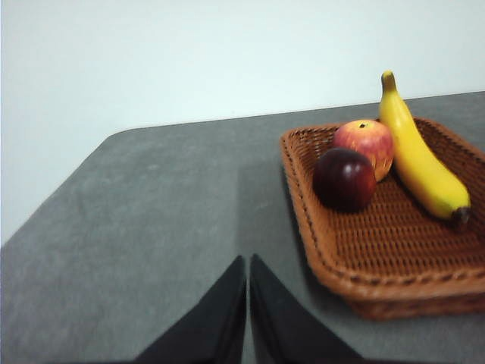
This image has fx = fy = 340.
Width-wise, the dark red-purple fruit near (344, 178) comes in at 2.4 inches.
For the wicker basket near (396, 262) versus the red apple near (367, 136), closer to the camera is the wicker basket.
